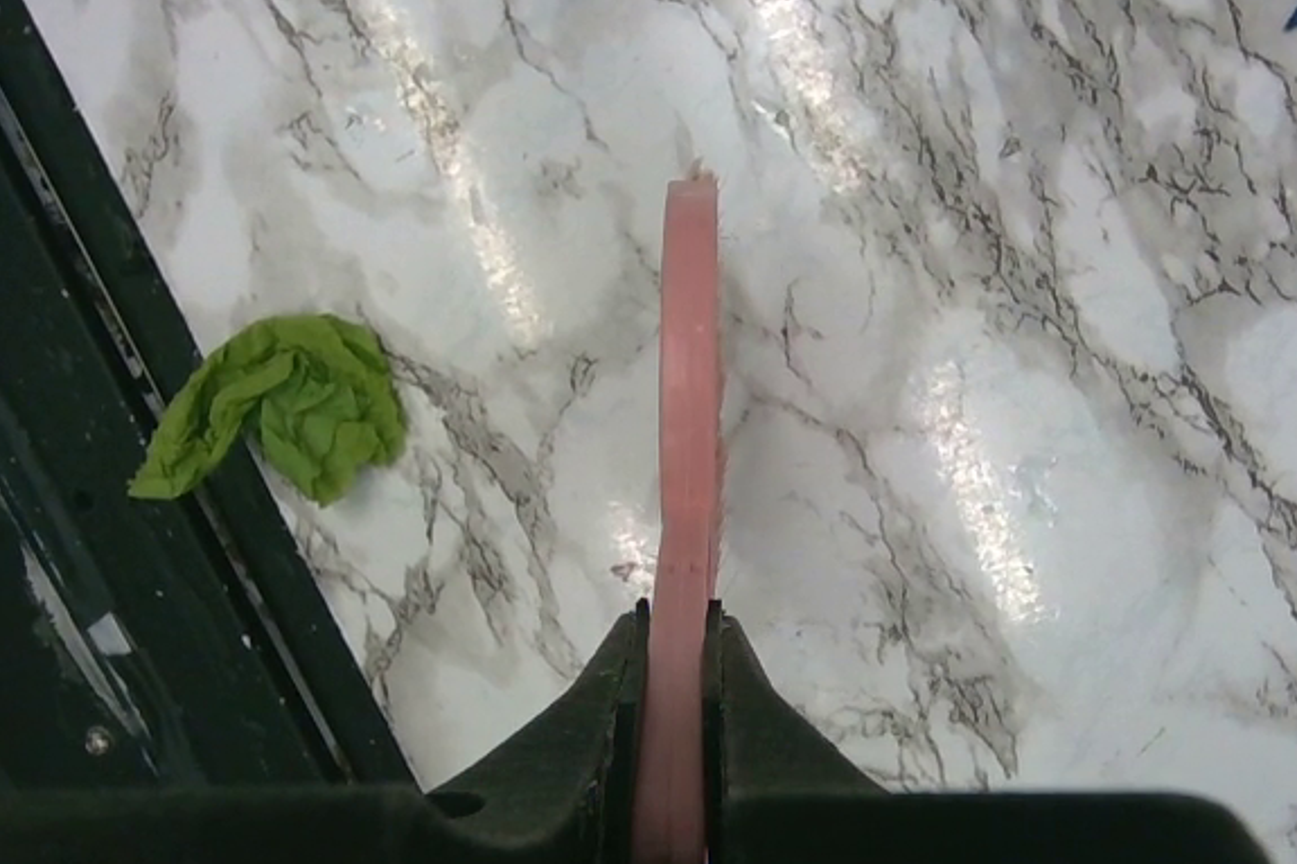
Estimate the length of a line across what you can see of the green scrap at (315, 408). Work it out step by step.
True span: about 7.4 cm
Edge pixels: (170, 405), (402, 411)
Span in the image = sqrt((402 - 170)^2 + (411 - 405)^2) = 232 px
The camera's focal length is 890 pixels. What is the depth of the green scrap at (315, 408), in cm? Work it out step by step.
Distance = focal length * true span / span in the image = 890 * 7.4 / 232 = 28.4 cm
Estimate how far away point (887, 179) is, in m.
0.274
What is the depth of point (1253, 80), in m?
0.258
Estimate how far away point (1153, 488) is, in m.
0.286
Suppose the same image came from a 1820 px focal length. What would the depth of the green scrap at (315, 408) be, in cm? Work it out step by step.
Distance = focal length * true span / span in the image = 1820 * 7.4 / 232 = 58.1 cm
